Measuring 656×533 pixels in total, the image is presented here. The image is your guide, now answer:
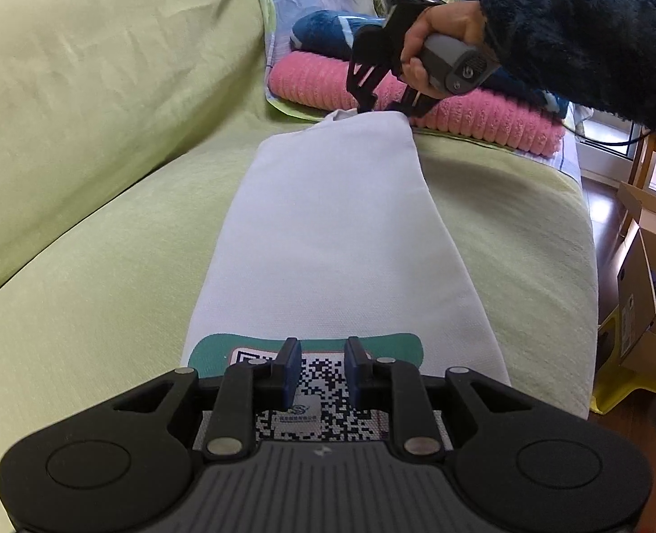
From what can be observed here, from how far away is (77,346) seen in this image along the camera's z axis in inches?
7.54

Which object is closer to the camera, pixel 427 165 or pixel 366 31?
pixel 366 31

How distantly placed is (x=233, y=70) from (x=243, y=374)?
55.2cm

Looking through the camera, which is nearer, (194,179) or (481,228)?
(481,228)

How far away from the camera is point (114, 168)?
1.236ft

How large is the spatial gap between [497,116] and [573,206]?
0.159 meters

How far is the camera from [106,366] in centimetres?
17.8

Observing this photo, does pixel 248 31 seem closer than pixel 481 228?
No

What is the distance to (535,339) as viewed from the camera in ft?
0.586

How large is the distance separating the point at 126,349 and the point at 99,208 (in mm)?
299

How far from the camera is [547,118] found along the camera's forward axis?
0.342m

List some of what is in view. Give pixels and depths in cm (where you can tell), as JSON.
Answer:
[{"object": "cardboard box", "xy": [648, 300]}, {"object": "white shopping bag", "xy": [338, 228]}, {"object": "green sofa seat", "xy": [100, 269], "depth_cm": 26.3}, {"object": "sofa backrest", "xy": [77, 67], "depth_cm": 27.6}, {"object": "folded pink towel", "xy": [482, 112], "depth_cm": 38.4}, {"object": "yellow stool", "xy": [612, 390]}]

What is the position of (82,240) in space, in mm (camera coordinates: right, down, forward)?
(-288, -31, 315)

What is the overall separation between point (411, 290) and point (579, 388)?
12.8 centimetres

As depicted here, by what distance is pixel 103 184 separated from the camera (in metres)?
0.370

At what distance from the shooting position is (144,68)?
0.355 meters

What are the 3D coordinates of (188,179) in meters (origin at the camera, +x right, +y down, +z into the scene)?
(-0.180, -0.113, 0.396)

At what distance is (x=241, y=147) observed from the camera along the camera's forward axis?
0.470 m
